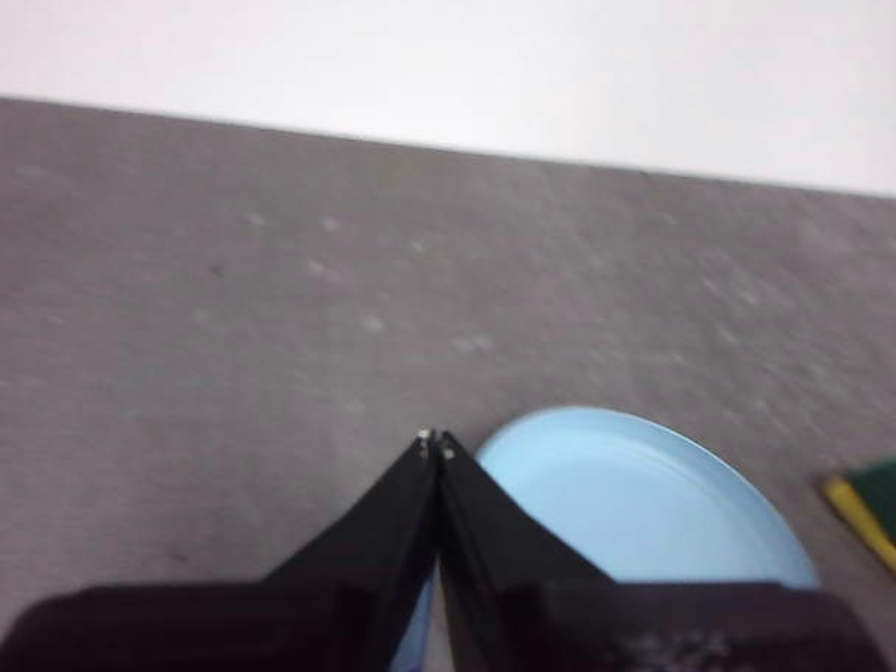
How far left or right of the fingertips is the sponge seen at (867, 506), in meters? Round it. right by 0.29
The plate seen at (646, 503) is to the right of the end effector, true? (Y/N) Y.
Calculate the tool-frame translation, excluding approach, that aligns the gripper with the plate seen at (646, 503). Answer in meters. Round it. right by 0.13 / down by 0.18
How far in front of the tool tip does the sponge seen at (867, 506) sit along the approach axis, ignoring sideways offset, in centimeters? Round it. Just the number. 26
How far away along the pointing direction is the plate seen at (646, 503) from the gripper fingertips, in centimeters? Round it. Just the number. 24
